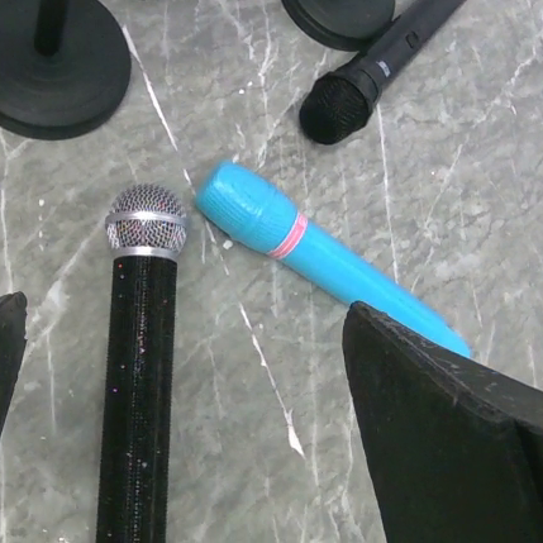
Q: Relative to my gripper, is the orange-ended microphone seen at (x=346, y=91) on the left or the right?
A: The answer is right.
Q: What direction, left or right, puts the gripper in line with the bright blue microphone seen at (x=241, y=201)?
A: That's right.
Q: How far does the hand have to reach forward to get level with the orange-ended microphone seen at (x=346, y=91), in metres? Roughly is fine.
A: That'd be 0.25 m.
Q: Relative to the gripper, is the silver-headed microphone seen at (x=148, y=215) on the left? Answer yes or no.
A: Yes.
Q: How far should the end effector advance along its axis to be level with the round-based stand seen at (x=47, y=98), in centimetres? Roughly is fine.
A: About 21 cm along the axis.
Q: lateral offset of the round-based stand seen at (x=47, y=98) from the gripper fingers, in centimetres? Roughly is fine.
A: About 10 cm to the left.
